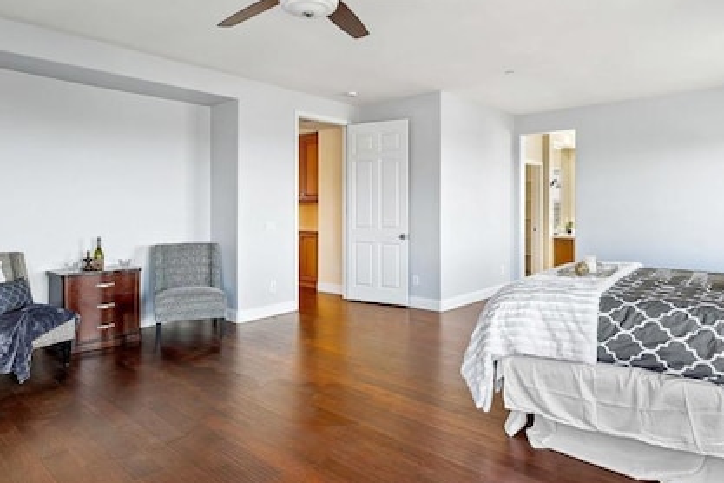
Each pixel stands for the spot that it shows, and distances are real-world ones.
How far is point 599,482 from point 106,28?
446cm

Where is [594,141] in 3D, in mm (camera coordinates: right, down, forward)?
(3180, -1371, 6663)

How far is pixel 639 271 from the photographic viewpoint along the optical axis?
354 cm

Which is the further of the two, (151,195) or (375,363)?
(151,195)

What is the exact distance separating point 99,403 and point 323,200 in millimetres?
5032

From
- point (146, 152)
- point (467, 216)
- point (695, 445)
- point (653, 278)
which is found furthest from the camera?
point (467, 216)

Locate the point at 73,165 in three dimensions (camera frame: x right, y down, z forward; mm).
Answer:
(-2724, -718, 4607)

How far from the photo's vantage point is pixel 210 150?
222 inches

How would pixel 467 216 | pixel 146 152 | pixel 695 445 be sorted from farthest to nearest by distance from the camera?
pixel 467 216 → pixel 146 152 → pixel 695 445

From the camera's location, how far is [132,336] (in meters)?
4.66

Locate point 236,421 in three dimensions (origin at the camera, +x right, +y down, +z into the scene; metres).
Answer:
(-0.73, 1.04, 2.88)

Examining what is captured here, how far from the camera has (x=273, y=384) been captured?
11.4ft

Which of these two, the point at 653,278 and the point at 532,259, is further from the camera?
the point at 532,259

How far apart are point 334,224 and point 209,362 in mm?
3912

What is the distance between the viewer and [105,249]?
15.9 feet

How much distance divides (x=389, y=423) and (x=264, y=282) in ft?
10.3

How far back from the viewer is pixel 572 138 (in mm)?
8895

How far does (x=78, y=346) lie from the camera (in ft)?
13.9

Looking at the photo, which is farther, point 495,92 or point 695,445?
point 495,92

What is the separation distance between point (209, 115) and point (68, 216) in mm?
1874

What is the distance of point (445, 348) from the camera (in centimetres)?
441

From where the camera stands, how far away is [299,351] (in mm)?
4275

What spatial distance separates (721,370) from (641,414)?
0.38 m
